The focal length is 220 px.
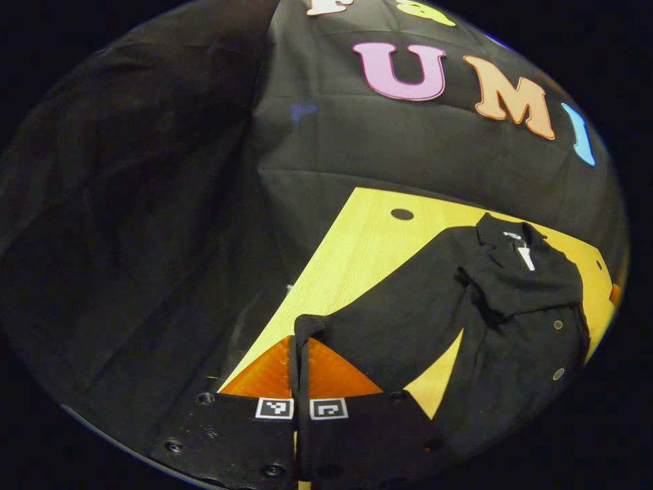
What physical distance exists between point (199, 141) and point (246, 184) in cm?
30.9

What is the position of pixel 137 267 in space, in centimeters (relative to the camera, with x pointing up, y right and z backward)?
(-5.4, -40.1, -32.8)

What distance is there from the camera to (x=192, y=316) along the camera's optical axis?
0.52 metres

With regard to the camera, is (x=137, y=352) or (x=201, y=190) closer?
(x=137, y=352)

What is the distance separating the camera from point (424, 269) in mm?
295

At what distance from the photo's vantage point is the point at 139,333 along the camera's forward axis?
1.055 feet

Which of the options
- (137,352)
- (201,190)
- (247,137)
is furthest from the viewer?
(247,137)

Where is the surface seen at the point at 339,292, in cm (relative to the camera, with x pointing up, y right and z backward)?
(-7.1, 1.7, -27.6)

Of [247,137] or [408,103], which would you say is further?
[247,137]

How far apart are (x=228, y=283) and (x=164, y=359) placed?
38.2 cm

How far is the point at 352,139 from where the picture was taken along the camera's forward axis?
640 mm

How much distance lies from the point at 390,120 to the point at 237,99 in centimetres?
50.0

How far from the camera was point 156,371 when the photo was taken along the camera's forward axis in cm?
34.6

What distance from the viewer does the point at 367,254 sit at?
34.2cm

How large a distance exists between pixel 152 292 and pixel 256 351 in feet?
1.22

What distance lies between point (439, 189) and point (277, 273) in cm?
83.8

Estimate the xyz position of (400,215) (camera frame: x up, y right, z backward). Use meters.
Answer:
(0.073, 0.163, -0.452)

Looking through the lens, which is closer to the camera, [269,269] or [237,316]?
[237,316]

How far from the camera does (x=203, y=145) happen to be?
17.75 inches

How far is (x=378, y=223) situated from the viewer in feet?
1.39

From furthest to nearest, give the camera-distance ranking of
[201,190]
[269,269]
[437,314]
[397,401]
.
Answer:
[269,269] → [201,190] → [437,314] → [397,401]

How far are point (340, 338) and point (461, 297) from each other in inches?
7.02

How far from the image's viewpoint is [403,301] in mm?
247
